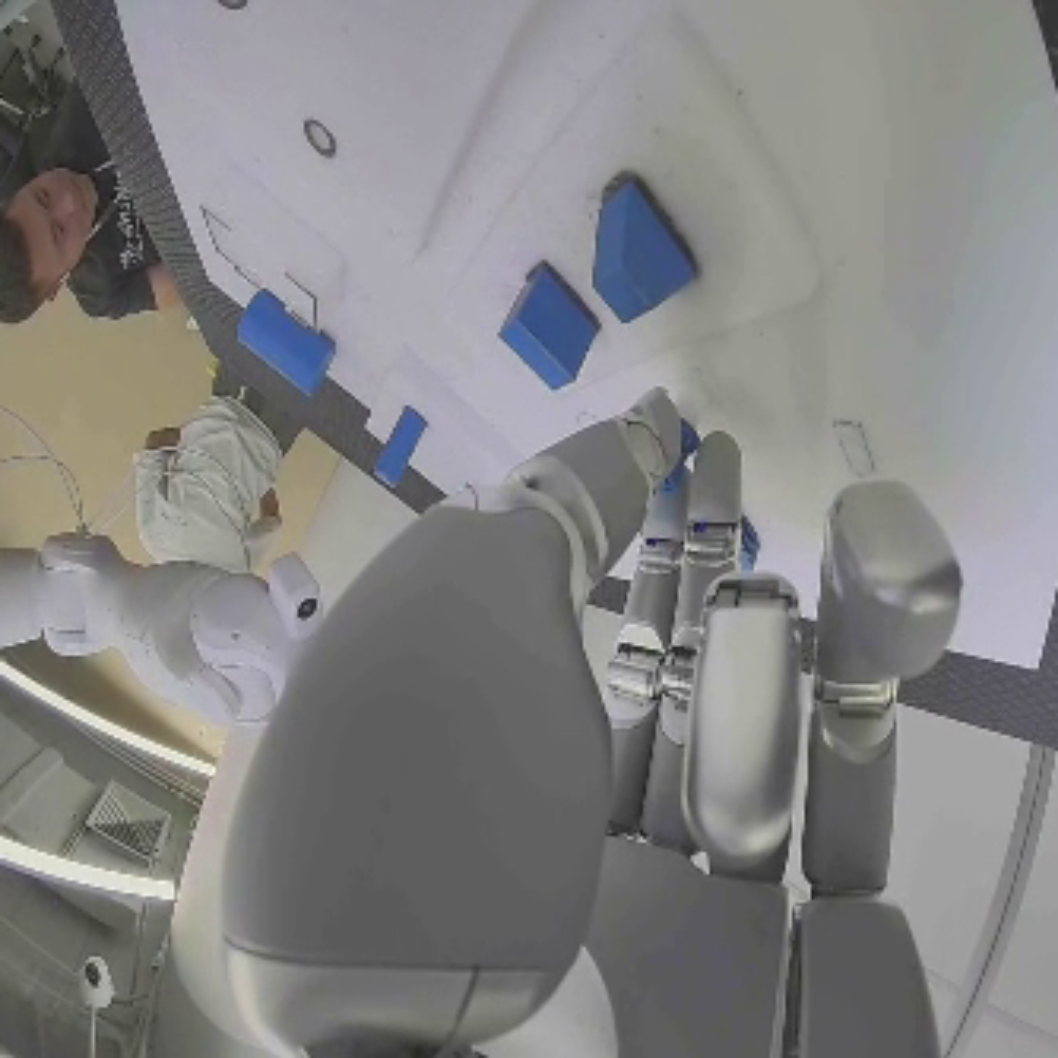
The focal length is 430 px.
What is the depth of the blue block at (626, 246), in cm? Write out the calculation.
Actual span ≈ 2.0 cm
Opposite edges: (602, 212), (664, 299)
Span in pixels = √((664 − 602)² + (299 − 212)²) = 107 px
Distance from the camera = focal length × actual span / span in pixels = 430 × 2.0 / 107 = 8.0 cm
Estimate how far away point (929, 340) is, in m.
0.068
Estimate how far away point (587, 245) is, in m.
0.094
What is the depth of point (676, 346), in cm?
10.6
